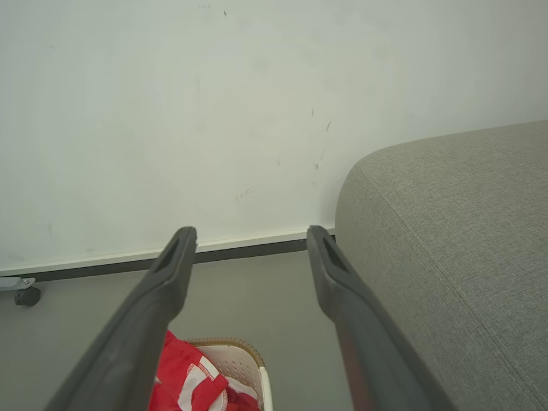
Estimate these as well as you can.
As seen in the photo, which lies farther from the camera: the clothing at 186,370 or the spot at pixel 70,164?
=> the spot at pixel 70,164
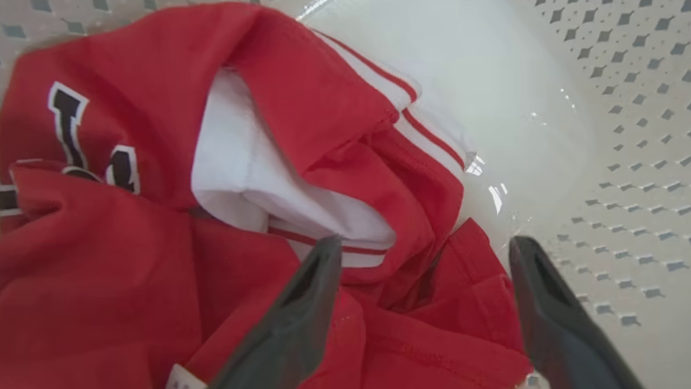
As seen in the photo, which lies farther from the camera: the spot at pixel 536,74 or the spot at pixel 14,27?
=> the spot at pixel 536,74
